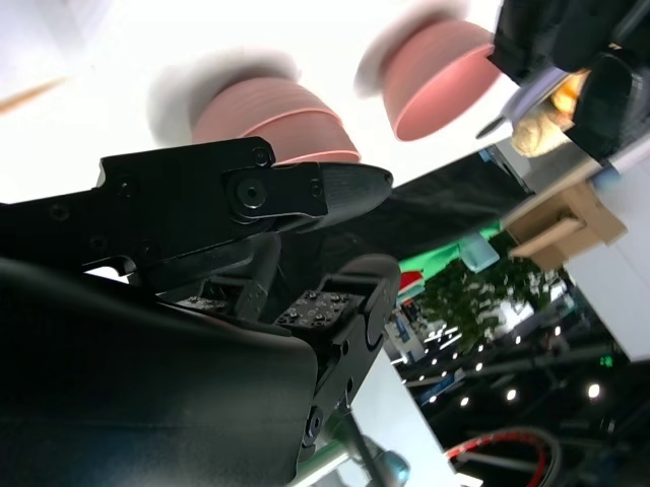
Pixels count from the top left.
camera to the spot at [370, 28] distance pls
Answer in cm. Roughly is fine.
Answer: Depth: 31 cm.
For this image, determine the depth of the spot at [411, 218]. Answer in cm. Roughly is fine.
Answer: It's 93 cm away.
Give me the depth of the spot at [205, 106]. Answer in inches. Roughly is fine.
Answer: It's about 11 in away.
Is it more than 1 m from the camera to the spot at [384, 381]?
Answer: Yes.
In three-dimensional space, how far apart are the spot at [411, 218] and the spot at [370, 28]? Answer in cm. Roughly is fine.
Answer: Roughly 65 cm in a straight line.
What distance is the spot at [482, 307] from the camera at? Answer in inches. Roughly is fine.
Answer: Around 134 in.
